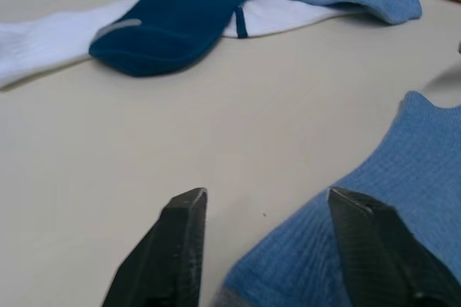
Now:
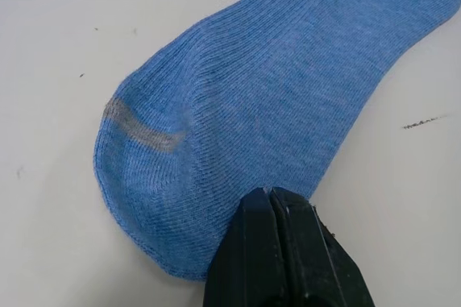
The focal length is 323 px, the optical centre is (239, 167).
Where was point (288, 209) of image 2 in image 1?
on the gripper
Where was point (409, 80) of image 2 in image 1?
out of view
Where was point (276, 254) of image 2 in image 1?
on the gripper
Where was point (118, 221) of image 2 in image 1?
out of view
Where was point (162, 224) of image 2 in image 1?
out of view
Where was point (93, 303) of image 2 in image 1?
out of view
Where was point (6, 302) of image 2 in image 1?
out of view
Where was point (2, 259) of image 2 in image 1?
out of view
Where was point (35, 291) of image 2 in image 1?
out of view
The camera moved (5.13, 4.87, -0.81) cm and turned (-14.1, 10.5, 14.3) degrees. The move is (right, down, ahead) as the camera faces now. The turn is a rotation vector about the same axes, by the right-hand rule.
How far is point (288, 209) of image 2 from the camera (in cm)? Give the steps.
Same point in image 1: it moves with the camera, so can't triangulate
Depth ≈ 7.7 cm
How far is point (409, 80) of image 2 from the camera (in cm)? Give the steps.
Same point in image 1: out of view, so can't triangulate
Depth ≈ 12.9 cm
